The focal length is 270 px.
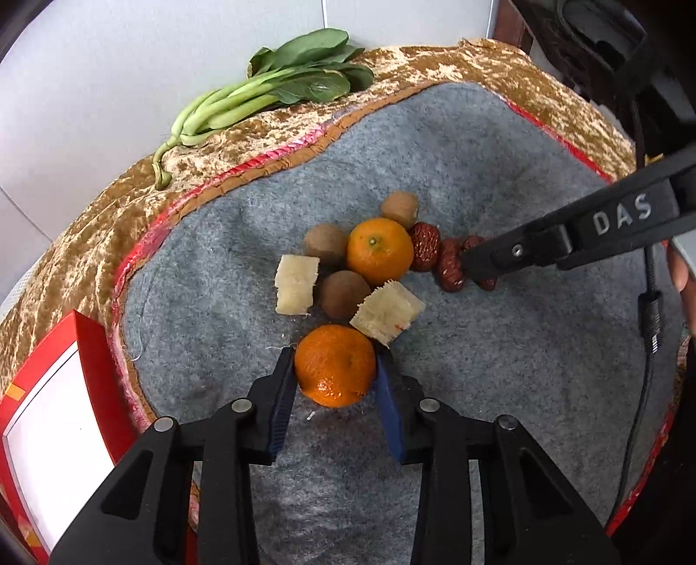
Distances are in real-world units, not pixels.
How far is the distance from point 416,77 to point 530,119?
0.135 meters

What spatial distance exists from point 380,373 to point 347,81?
0.735 ft

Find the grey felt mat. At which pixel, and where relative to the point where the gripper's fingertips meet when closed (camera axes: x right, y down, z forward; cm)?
(500, 183), offset (12.2, -10.9, 2.8)

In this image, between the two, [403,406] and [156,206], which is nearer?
[403,406]

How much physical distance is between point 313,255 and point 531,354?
0.120 meters

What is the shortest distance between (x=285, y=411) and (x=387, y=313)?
0.056 metres

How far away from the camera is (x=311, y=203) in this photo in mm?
147

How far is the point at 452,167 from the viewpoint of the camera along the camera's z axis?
15.6 centimetres

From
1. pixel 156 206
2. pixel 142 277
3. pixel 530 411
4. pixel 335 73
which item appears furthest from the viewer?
pixel 335 73

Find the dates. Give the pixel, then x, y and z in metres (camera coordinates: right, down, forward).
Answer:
(450, 265), at (0.060, -0.010, 0.130)

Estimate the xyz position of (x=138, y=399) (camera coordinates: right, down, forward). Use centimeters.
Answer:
(-9.9, 5.8, 9.9)

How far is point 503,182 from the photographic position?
0.159m

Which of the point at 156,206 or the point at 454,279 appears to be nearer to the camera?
the point at 454,279

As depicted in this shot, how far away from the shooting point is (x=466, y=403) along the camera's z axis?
103mm

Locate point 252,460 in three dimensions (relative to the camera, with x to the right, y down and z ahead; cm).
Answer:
(-2.4, 5.1, 6.3)

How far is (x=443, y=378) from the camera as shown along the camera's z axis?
0.366 feet

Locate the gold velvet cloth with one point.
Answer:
(87, 244)

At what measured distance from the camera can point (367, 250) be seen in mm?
123

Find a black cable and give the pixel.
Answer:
(648,304)

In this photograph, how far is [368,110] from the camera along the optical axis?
17.7 cm

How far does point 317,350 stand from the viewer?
0.101 meters
